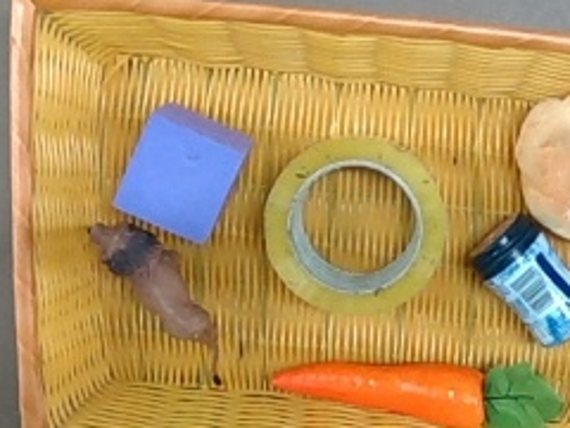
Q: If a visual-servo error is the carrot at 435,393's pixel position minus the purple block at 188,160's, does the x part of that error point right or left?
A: Right.
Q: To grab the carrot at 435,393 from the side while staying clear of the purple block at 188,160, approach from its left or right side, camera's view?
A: Right.
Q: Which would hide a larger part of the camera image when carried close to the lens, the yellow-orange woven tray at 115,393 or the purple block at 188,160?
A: The yellow-orange woven tray.
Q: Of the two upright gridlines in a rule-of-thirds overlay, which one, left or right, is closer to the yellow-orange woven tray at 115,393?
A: Left.
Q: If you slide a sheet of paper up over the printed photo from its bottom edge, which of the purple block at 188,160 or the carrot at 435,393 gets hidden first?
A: The carrot.
